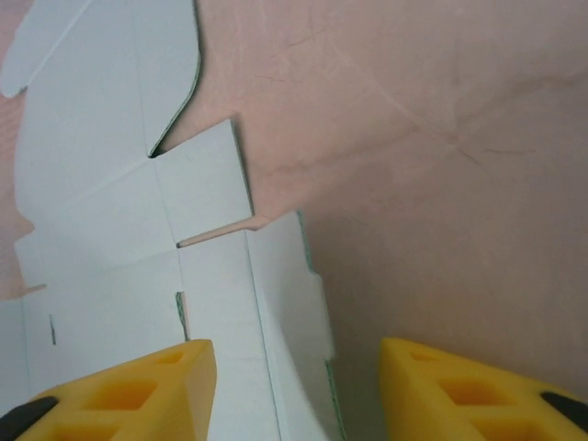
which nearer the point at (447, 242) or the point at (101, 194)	The point at (447, 242).
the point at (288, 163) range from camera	0.113 m.
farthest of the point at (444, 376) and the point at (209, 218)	The point at (209, 218).
